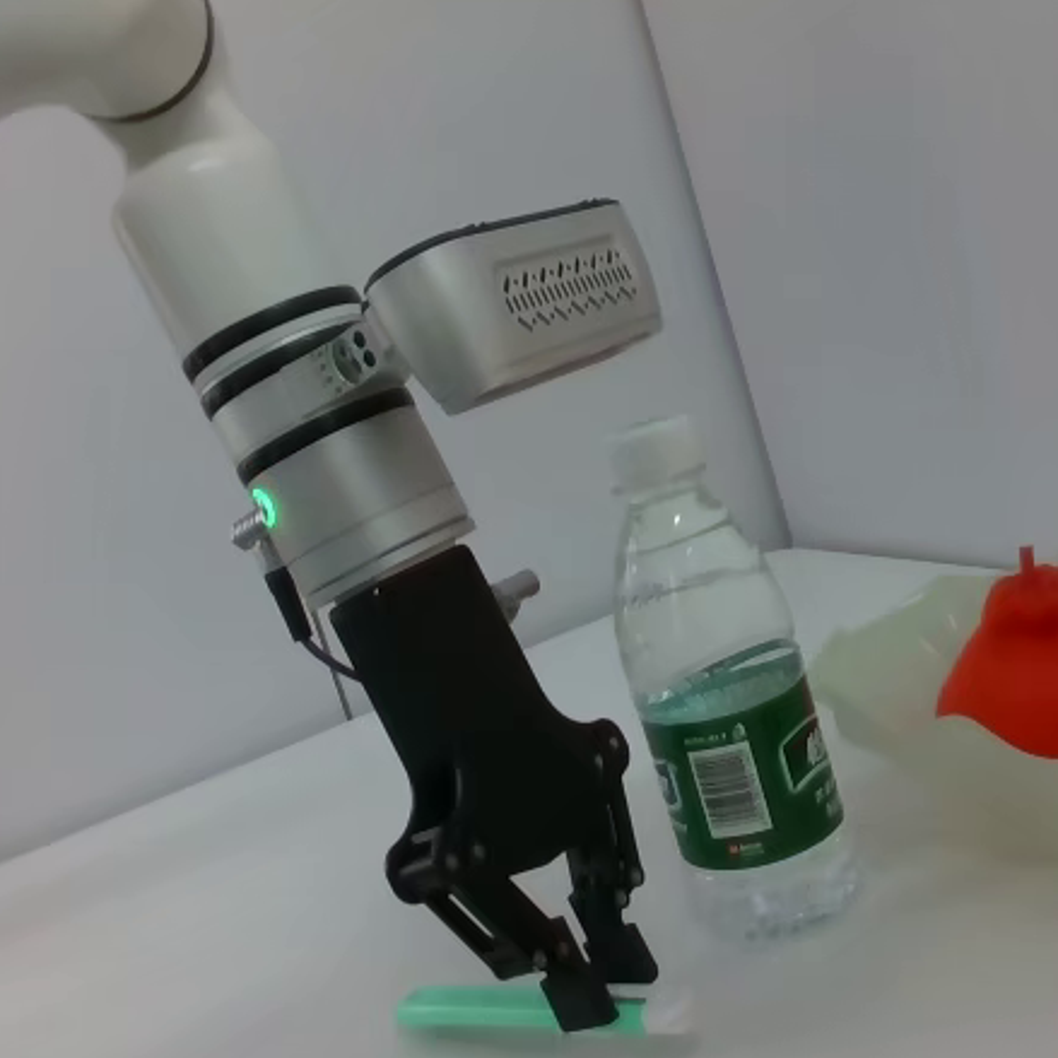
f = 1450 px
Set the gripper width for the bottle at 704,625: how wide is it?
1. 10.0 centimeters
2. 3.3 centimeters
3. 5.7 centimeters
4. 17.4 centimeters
3. 5.7 centimeters
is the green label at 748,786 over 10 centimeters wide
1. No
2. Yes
1. No
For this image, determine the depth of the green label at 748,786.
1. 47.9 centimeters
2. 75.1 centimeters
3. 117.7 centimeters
1. 47.9 centimeters
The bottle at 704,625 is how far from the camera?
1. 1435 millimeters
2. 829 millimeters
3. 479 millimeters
3. 479 millimeters
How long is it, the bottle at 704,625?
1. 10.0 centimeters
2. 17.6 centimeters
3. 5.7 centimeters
2. 17.6 centimeters
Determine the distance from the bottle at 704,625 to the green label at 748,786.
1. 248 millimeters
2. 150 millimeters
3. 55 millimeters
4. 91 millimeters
3. 55 millimeters
